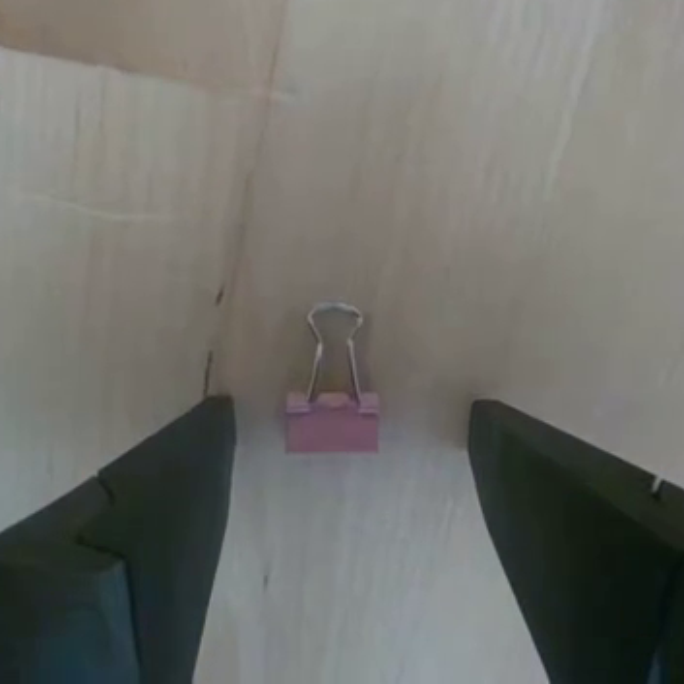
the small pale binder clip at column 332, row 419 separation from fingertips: 0.006 m
